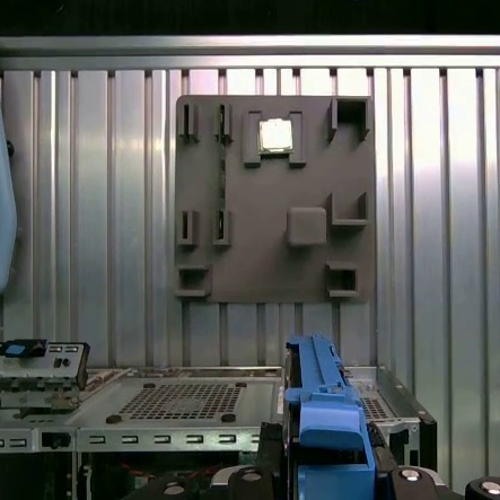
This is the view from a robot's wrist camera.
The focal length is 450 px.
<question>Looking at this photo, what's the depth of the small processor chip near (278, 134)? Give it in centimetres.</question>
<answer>45.5 centimetres</answer>
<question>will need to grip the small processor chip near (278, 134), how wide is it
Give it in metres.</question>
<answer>0.032 metres</answer>
